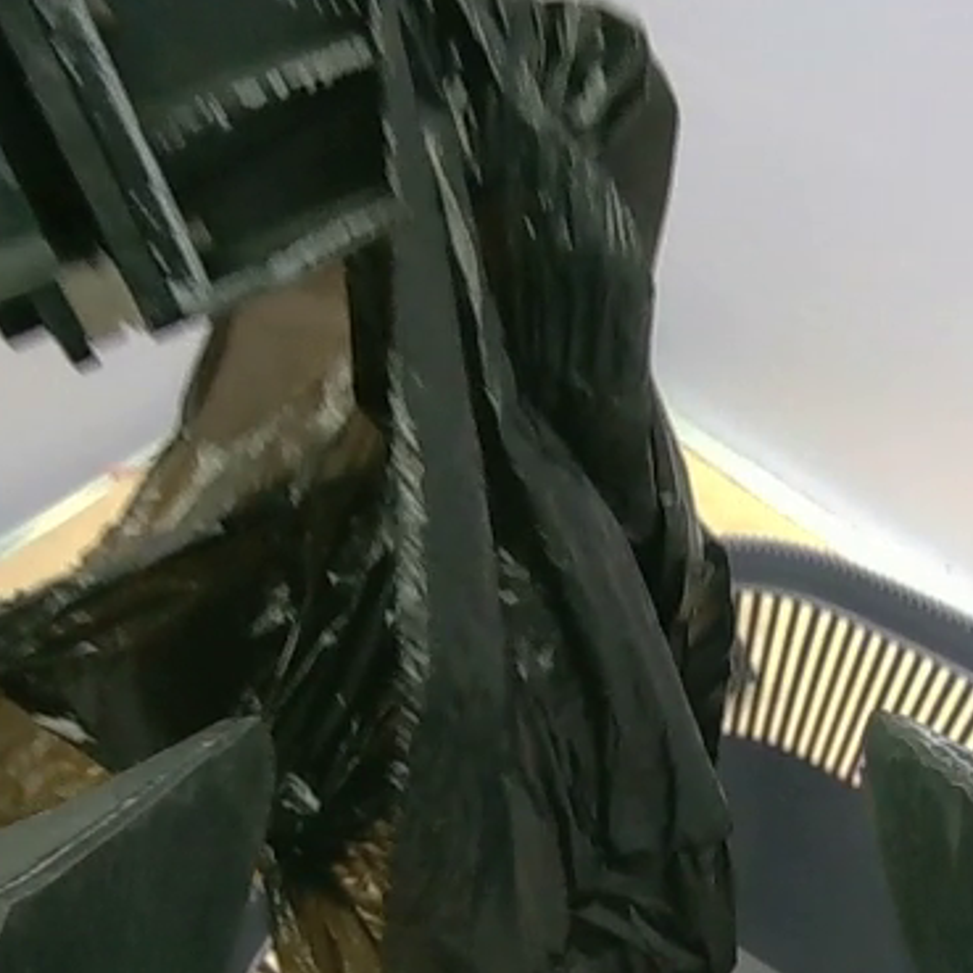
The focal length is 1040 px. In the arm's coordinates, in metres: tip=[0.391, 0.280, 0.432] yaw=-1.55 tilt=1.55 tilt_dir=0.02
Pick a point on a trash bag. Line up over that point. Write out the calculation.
Trash bag: pixel (412, 544)
Going straight down, the gripper lands at: (586, 951)
Error right in the image ≈ -0.023 m
Error up in the image ≈ 0.029 m
Image right, in the arm's axes = (cos(yaw), sin(yaw)) = (cos(-1.55), sin(-1.55)) = (0.021, -1.000)
Image up, in the arm's axes = (-sin(yaw), cos(yaw)) = (1.000, 0.021)
Move = error right × image right + error up × image up = -0.023 × (0.021, -1.000) + 0.029 × (1.000, 0.021) = (0.029, 0.024) m
Goal = tip + move = (0.391, 0.280) + (0.029, 0.024) = (0.420, 0.304) m
Distance to move = √(0.029² + 0.024²) = 0.038 m
Already lined up (within 0.02 m)? 0.038 ≥ 0.02, so no
